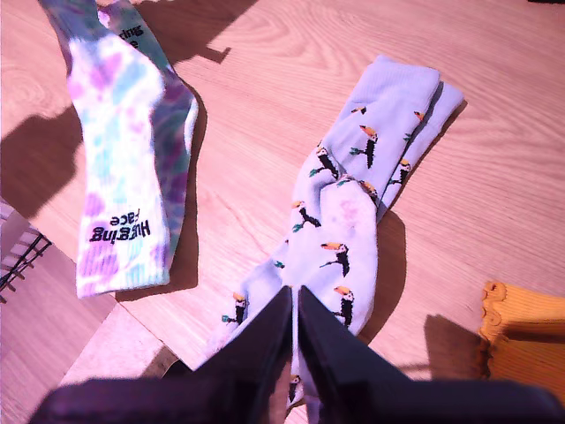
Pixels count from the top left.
Q1. Need depth of pixel (85, 283) from the camera.
A1. 31.2 cm, roughly.

Q2. Need depth of pixel (278, 162) from the camera.
A2. 34.0 cm, roughly.

Q3. Need depth of pixel (65, 288) from the camera.
A3. 126.5 cm, roughly.

